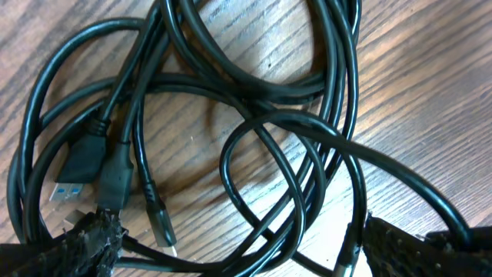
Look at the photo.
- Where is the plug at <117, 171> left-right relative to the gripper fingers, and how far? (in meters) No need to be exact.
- 0.06 m to the left
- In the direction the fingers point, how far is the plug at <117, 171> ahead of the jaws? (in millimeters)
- ~29 mm
